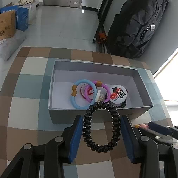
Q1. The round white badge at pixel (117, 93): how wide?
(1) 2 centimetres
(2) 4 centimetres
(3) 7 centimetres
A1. (2)

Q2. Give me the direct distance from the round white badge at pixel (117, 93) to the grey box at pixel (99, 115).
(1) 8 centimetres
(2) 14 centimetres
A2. (1)

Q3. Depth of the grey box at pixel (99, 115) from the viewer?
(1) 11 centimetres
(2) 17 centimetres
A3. (2)

